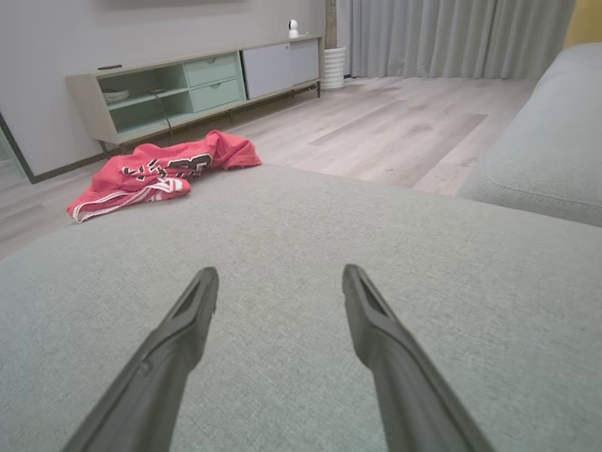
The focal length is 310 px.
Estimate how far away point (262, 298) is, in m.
0.246
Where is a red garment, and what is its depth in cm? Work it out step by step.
Position in the image: (142, 176)
Opposite edges: (86, 190), (253, 146)
Apparent span = sqrt((253 - 86)^2 + (190 - 146)^2) = 173 px
True span ≈ 28.0 cm
Distance from the camera = focal length * true span / apparent span = 310 * 28.0 / 173 = 50.2 cm
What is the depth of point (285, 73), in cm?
248.8
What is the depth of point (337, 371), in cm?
18.6
